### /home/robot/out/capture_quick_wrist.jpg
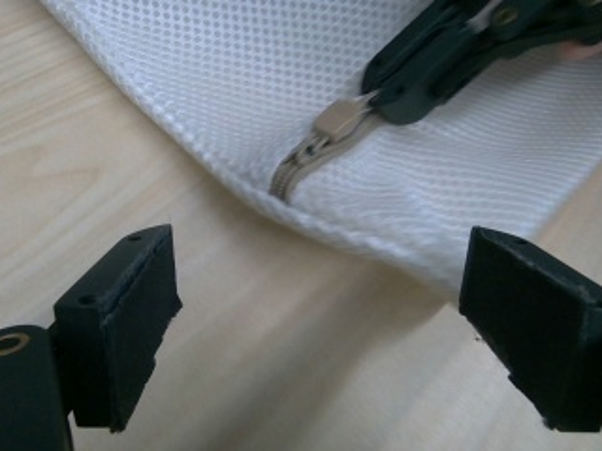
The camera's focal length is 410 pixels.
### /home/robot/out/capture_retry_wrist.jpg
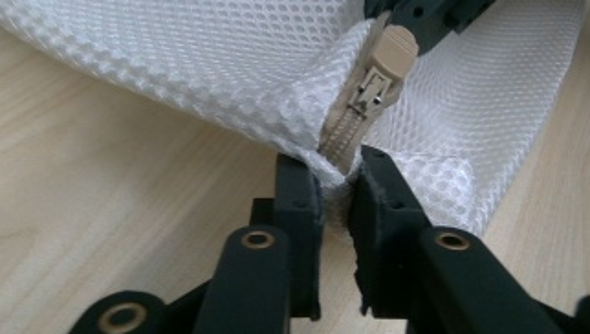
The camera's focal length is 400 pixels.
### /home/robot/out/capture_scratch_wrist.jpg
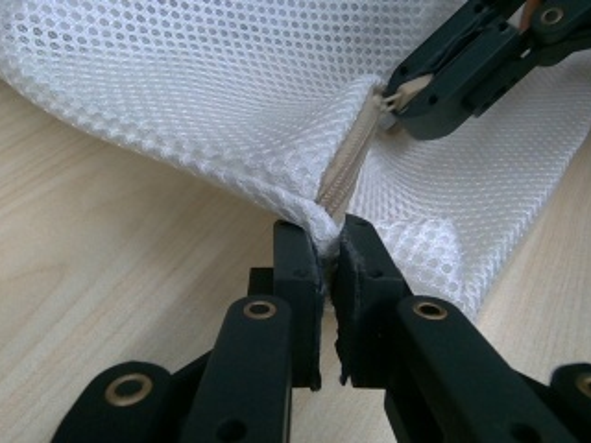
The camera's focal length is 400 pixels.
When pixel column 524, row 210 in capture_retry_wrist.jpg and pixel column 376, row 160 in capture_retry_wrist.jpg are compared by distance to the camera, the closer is pixel column 376, row 160 in capture_retry_wrist.jpg.
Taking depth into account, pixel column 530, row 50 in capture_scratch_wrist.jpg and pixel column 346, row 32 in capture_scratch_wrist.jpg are eight centimetres apart.
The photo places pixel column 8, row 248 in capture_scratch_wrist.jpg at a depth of thirteen centimetres.
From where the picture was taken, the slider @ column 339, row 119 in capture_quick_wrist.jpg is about fourteen centimetres away.
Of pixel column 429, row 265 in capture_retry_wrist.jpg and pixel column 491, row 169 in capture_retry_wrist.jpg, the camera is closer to pixel column 429, row 265 in capture_retry_wrist.jpg.
